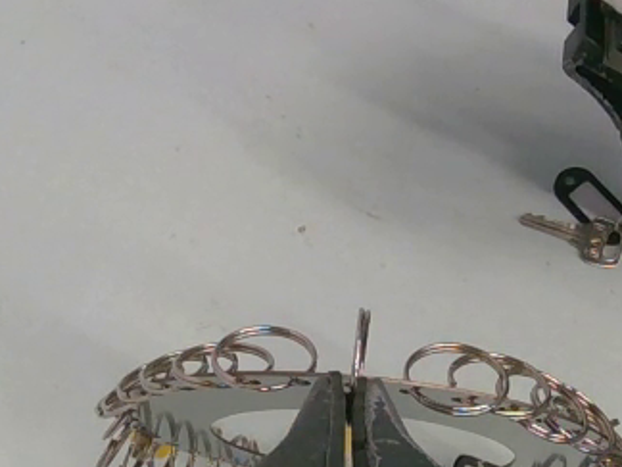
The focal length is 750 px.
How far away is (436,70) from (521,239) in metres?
0.12

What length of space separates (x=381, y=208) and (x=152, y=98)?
6.04 inches

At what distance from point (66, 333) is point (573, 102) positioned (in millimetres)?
298

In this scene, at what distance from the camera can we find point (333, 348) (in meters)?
0.36

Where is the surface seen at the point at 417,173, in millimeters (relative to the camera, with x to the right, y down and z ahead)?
(58, -32, 406)

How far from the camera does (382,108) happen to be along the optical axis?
42.9cm

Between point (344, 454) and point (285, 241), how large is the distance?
295 mm

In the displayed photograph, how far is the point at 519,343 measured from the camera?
35.4 centimetres

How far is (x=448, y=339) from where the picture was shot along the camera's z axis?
14.17 inches

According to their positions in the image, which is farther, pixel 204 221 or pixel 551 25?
pixel 551 25

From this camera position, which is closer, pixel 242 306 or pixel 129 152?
pixel 242 306

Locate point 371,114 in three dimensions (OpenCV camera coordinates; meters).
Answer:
(0.035, -0.066, 0.428)

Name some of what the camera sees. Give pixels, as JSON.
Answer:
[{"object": "keyring", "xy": [496, 381]}]

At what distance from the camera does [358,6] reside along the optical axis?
46.5 cm

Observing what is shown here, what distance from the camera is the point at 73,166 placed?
0.44 meters

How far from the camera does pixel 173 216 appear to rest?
0.41 metres

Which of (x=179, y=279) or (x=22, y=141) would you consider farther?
(x=22, y=141)

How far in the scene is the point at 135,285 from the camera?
0.40 m
